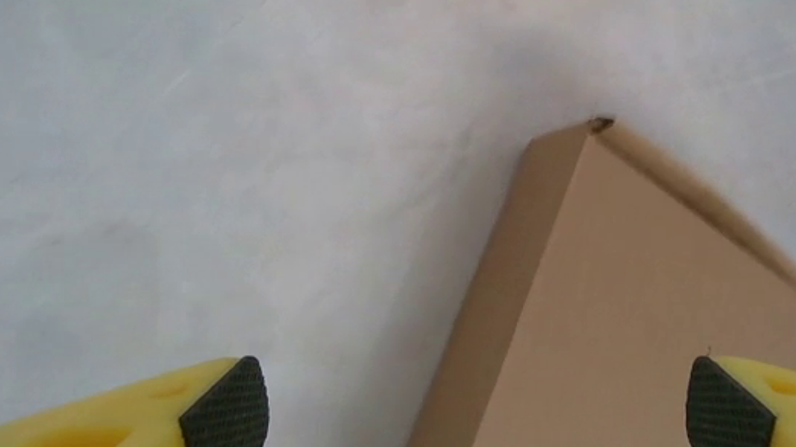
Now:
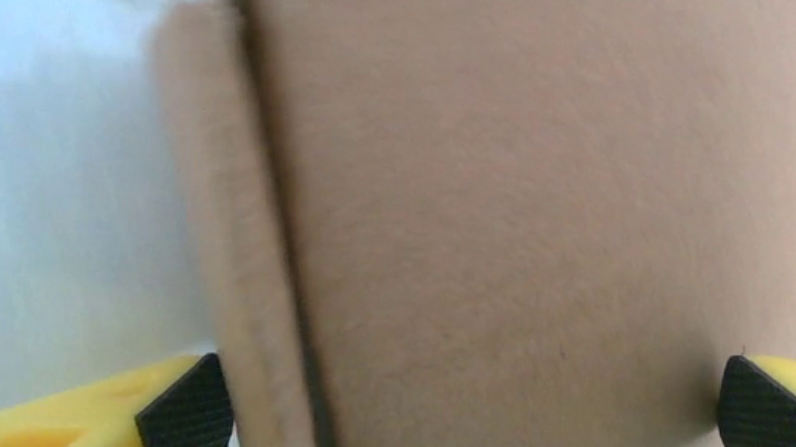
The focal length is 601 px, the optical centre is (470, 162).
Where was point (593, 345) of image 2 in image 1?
out of view
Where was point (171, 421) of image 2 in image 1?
on the gripper
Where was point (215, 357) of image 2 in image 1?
on the gripper
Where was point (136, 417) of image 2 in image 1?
on the gripper
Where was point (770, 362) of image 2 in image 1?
on the gripper
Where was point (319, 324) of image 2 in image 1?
out of view
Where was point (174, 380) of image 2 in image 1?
on the gripper
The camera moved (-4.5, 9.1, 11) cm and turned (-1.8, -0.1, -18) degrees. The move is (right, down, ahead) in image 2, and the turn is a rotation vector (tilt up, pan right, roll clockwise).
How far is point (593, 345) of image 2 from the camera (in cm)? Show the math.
Match in image 1: out of view, so can't triangulate
Depth by eye: about 9.2 cm
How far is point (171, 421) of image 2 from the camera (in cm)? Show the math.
Match in image 1: it moves with the camera, so can't triangulate
Depth by eye: about 7.6 cm
